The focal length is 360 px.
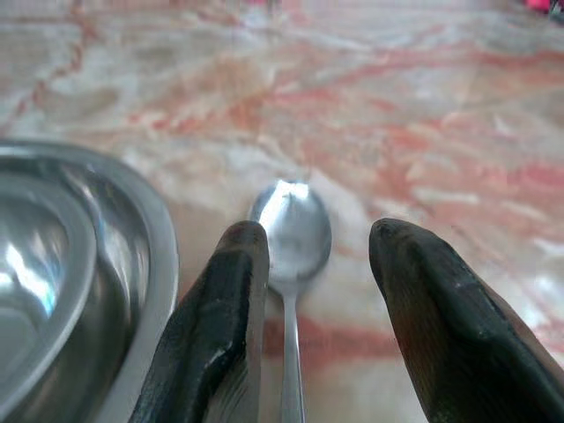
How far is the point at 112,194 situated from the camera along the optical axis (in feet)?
0.436

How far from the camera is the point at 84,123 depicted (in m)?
0.260

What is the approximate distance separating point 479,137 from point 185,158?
0.204m

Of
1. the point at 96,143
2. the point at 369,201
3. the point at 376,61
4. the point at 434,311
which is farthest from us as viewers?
the point at 376,61

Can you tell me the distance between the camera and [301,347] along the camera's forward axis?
13.3 cm

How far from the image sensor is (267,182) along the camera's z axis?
20.9cm

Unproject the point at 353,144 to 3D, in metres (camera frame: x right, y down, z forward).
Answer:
(0.049, -0.043, 0.244)

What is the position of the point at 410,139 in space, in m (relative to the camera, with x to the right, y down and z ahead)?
(0.089, -0.048, 0.250)

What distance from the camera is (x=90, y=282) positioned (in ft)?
0.349

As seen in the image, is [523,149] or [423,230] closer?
[423,230]

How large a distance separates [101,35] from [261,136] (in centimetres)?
30.5

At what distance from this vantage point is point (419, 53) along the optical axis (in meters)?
0.391

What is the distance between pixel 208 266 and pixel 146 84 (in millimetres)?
286

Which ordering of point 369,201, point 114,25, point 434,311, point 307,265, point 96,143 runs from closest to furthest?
point 434,311 → point 307,265 → point 369,201 → point 96,143 → point 114,25

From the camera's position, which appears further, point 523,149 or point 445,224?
point 523,149

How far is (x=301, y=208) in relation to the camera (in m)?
0.181

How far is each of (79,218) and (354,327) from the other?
10.9cm

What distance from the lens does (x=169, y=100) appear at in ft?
0.949

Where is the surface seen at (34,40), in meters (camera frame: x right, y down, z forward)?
(-0.280, -0.190, 0.404)

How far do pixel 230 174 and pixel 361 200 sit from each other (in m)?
0.078

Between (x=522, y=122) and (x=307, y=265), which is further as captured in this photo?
(x=522, y=122)

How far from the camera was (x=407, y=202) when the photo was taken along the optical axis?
0.199 meters

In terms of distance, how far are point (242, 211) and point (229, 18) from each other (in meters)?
0.401
